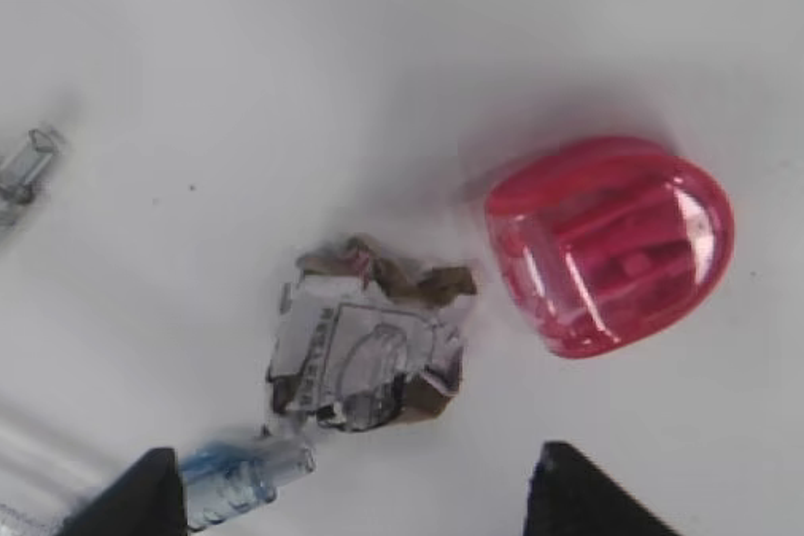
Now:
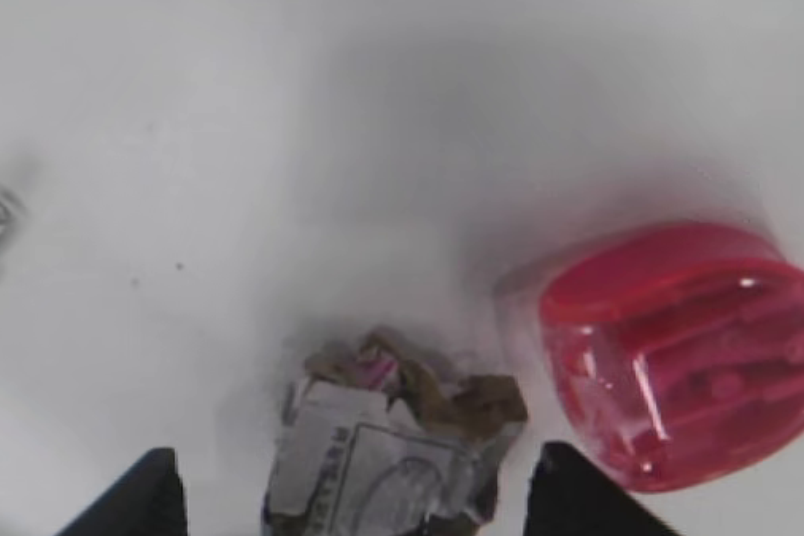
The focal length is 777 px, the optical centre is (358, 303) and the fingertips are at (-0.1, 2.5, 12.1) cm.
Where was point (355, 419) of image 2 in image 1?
[338, 300]
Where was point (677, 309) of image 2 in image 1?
[593, 201]
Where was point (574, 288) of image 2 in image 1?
[511, 188]
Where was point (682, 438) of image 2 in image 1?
[605, 310]
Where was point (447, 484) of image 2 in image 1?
[411, 343]
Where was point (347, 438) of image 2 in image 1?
[332, 315]
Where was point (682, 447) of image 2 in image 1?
[605, 318]
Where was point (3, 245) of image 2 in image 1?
[51, 172]
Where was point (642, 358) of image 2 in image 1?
[568, 244]
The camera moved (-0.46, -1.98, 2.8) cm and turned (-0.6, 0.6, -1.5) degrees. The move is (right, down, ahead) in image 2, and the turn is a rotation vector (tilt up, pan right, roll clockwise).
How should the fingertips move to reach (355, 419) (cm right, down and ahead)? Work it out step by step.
Same point in image 1: (338, 300)
Lens distortion: small
Without the rotation = (338, 300) rotated by (0.6, -0.6, 1.5) degrees = (330, 291)
Disparity in y = 291 - 419 = -128 px
Pixels from centre = 291 - 303 = -12 px
Depth = (focal length · move down - pixels from centre · move ahead) / disparity = (777 · (-1.98) - (-12) · 2.8) / (-128) = (-1538.46 - (-33.6)) / (-128) = -1504.86 / (-128) = 11.8 cm
Right of the camera = (x - centre x) · depth / focal length = (355 - 358) · 11.8 / 777 = 0.0 cm
Down from the camera = (y - centre y) · depth / focal length = (419 - 303) · 11.8 / 777 = 1.8 cm
Offset = (right, down, depth) - fingertips = (0.0, 1.8, 11.8) - (-0.1, 2.5, 12.1) = (0.1, -0.7, -0.3) cm
If I closed now, would that point be between the fingertips? yes
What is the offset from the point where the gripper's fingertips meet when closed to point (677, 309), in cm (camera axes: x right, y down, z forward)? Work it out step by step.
Same point in image 1: (593, 201)
Lens distortion: small
Without the rotation = (593, 201) rotated by (0.6, -0.6, 1.5) degrees = (587, 199)
Disparity in y = 199 - 309 = -110 px
Pixels from centre = 199 - 303 = -104 px
Depth = (focal length · move down - pixels from centre · move ahead) / disparity = (777 · (-1.98) - (-104) · 2.8) / (-110) = (-1538.46 - (-291.2)) / (-110) = -1247.26 / (-110) = 11.3 cm
Right of the camera = (x - centre x) · depth / focal length = (677 - 358) · 11.3 / 777 = 4.6 cm
Down from the camera = (y - centre y) · depth / focal length = (309 - 303) · 11.3 / 777 = 0.1 cm
Offset = (right, down, depth) - fingertips = (4.6, 0.1, 11.3) - (-0.1, 2.5, 12.1) = (4.7, -2.4, -0.8) cm
If I closed now, would that point be between the fingertips? no
